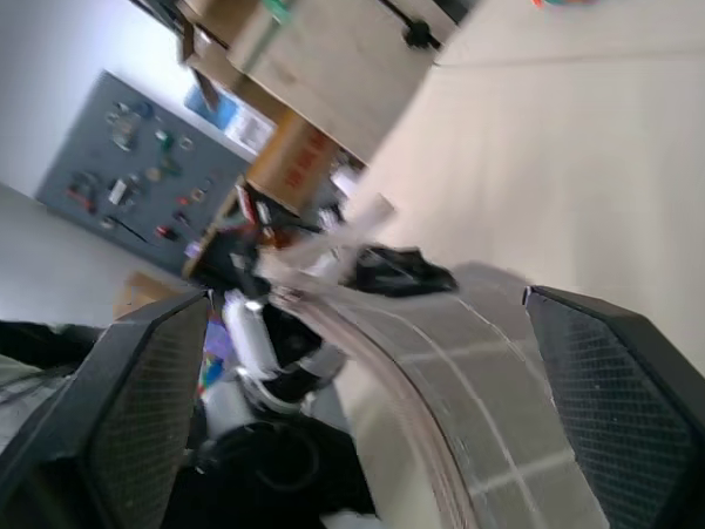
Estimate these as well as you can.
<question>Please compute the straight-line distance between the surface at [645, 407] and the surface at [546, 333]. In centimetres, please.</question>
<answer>3.2 cm</answer>
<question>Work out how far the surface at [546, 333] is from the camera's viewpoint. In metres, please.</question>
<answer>0.097 m</answer>
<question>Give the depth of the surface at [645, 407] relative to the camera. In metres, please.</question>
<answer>0.065 m</answer>
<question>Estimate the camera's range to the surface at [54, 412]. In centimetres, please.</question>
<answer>5.9 cm</answer>
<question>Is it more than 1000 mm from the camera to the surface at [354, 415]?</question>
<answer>no</answer>
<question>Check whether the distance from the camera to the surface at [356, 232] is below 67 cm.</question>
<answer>yes</answer>
